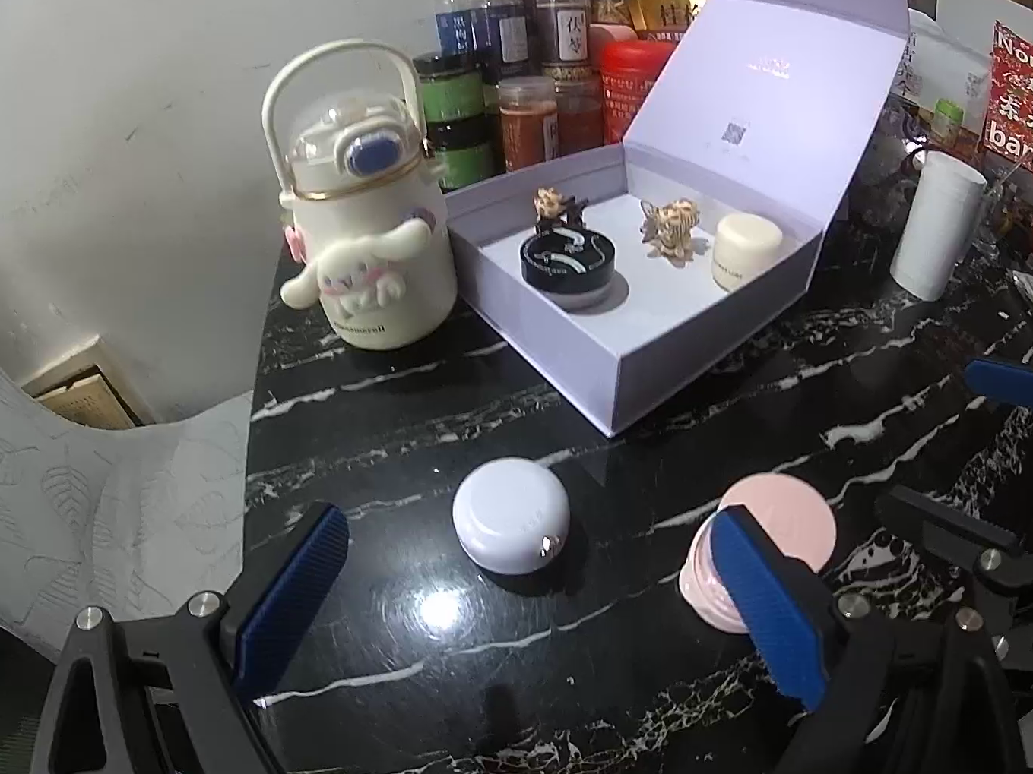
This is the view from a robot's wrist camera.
Input: Someone facing the camera is told to glance toward the open lavender gift box located at (705, 354). With 12 o'clock straight ahead, should they glance nearer 9 o'clock or 3 o'clock?
1. 3 o'clock
2. 9 o'clock
Output: 2
Input: A cursor meant for the cream jar located at (747, 248) was placed on the black jar located at (565, 258) by mistake. Which direction, as seen in this photo, corrects it: left or right?
1. left
2. right
Output: 2
Input: After rotating the frame by 180°, which direction from the black jar located at (565, 258), left or right, would you look to find the cream jar located at (747, 248)?
1. left
2. right
Output: 1
